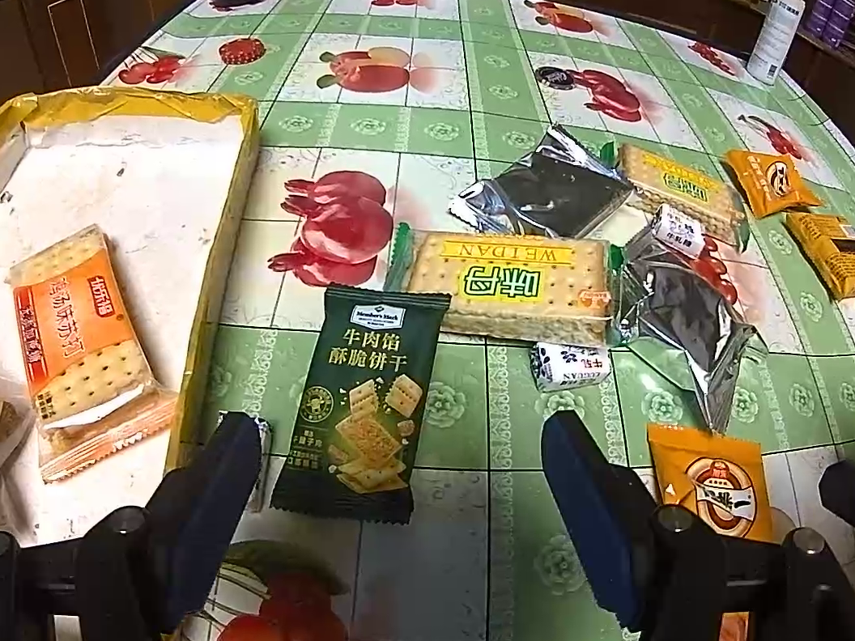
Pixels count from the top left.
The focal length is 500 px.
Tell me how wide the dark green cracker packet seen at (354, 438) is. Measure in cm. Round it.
5 centimetres
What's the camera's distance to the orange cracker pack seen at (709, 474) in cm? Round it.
17 centimetres
